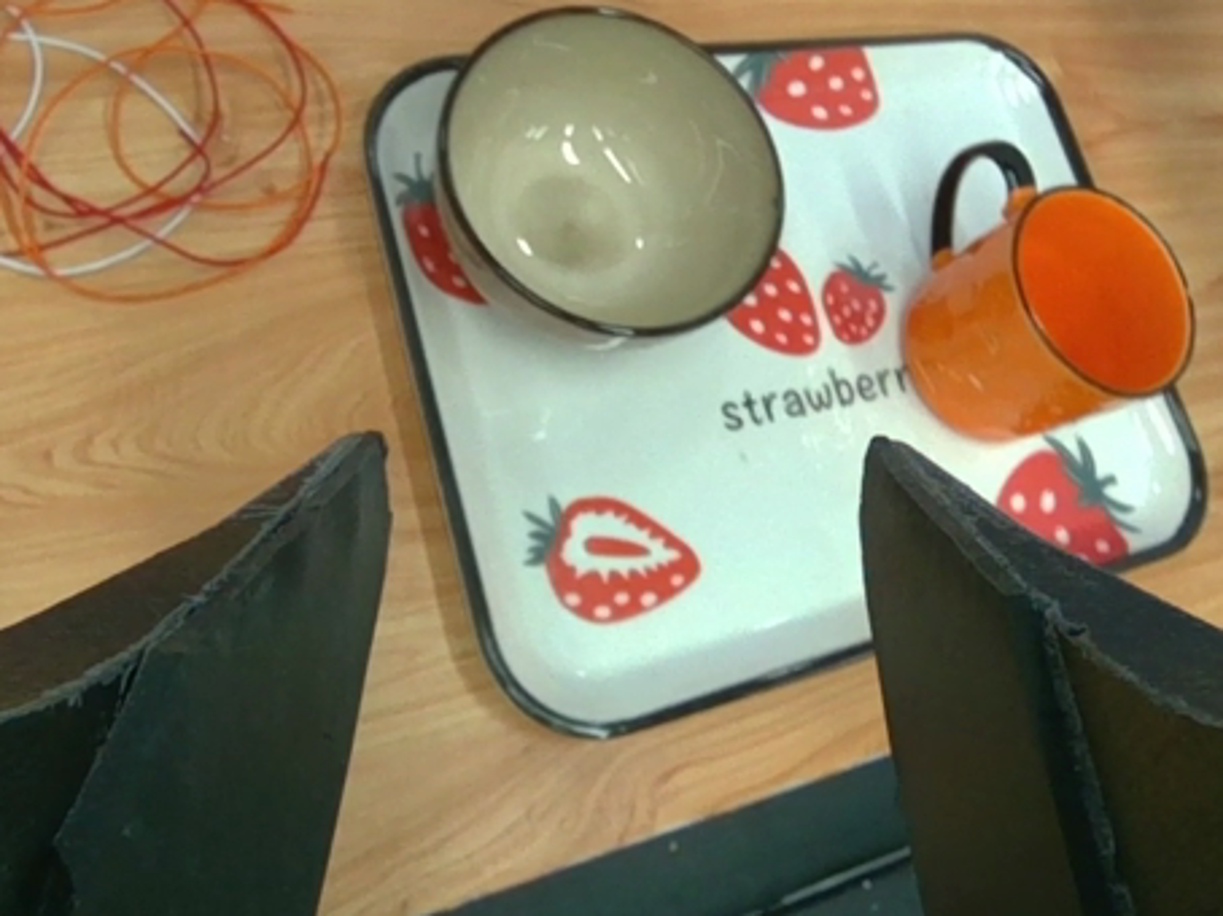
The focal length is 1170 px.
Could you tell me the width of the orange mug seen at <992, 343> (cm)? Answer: I'd estimate 10.6 cm.
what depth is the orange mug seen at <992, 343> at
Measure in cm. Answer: The orange mug seen at <992, 343> sits about 45.8 cm away.
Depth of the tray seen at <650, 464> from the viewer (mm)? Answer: Somewhere near 453 mm.
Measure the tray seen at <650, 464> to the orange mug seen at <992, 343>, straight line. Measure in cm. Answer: About 14.3 cm, straight-line.
